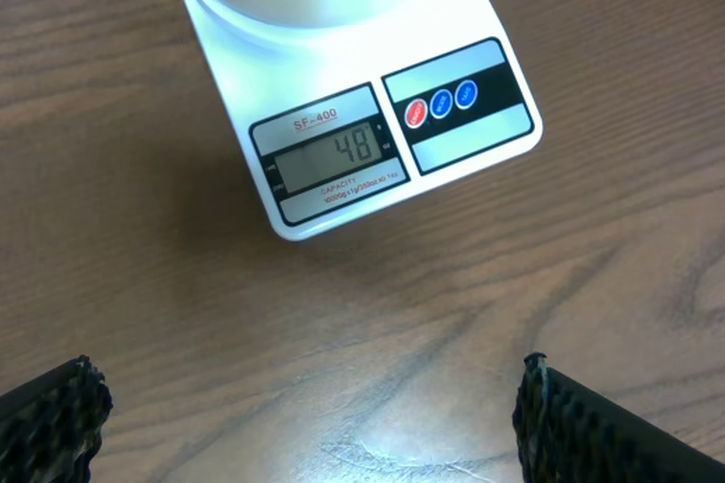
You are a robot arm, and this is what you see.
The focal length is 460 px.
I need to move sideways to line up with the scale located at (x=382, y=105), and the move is 3.6 cm to the right.
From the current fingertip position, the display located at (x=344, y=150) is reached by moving 1.6 cm to the right, 0.9 cm up and 15.2 cm forward.
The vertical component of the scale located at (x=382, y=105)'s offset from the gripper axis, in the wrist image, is 2.9 cm up.
